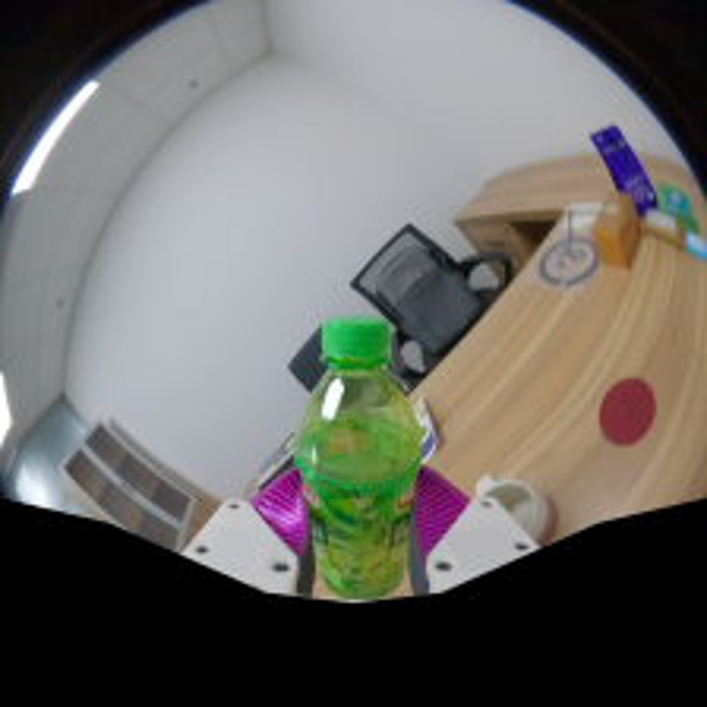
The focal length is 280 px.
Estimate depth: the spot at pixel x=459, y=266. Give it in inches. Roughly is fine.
44 in
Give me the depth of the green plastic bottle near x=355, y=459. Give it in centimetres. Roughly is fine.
9 cm
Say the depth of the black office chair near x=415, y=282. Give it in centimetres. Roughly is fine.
108 cm
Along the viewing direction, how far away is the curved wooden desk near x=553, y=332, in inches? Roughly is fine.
14 in
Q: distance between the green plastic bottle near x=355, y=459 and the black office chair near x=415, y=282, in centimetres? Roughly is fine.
107 cm
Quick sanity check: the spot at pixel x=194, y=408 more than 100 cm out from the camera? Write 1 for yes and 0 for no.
1
